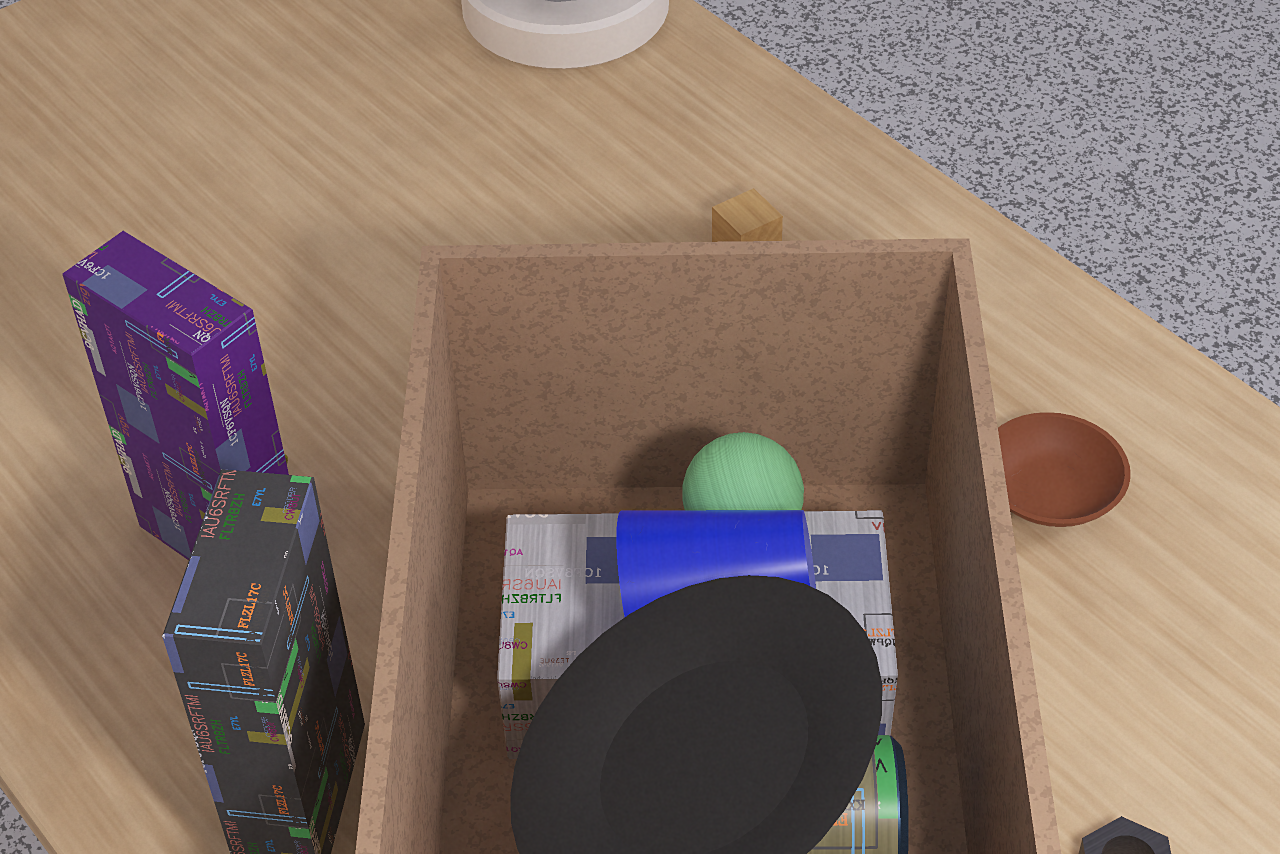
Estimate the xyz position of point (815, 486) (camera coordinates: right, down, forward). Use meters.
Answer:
(0.093, 0.032, 1.119)

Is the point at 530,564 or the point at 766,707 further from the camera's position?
the point at 530,564

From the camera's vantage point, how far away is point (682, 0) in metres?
1.417

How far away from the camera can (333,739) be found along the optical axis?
37.94 inches

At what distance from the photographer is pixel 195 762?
1.013m

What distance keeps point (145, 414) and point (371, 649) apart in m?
0.162

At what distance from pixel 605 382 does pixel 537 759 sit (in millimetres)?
241

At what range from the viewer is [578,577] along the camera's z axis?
39.12 inches

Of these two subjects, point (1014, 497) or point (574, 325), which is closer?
point (574, 325)

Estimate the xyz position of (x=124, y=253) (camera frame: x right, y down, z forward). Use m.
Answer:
(-0.241, -0.081, 0.987)

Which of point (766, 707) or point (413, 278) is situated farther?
point (413, 278)

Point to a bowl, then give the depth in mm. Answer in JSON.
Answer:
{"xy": [1061, 469], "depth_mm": 1122}

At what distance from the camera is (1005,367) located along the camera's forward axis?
117.9 centimetres

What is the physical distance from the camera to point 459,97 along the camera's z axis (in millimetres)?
1352

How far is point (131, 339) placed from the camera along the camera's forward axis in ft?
3.193

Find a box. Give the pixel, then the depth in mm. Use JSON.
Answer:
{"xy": [173, 382], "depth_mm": 972}

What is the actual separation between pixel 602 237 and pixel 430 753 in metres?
0.415

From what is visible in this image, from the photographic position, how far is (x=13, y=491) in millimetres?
1133

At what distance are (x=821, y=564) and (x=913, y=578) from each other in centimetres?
9.7
